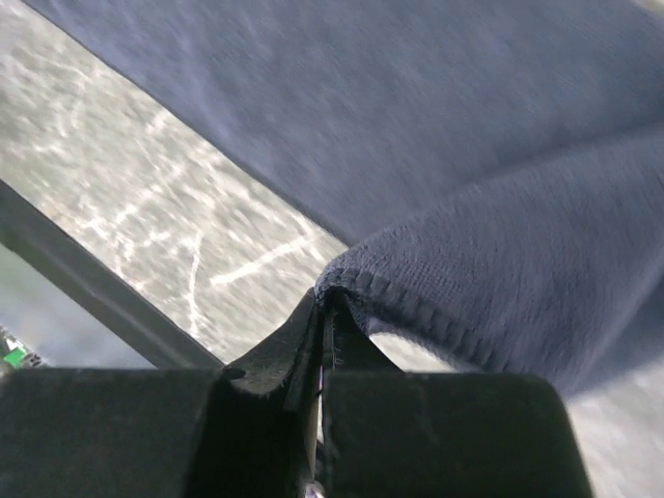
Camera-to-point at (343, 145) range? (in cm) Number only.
19.1
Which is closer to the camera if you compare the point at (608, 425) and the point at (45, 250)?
point at (608, 425)
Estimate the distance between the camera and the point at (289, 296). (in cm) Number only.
27.7
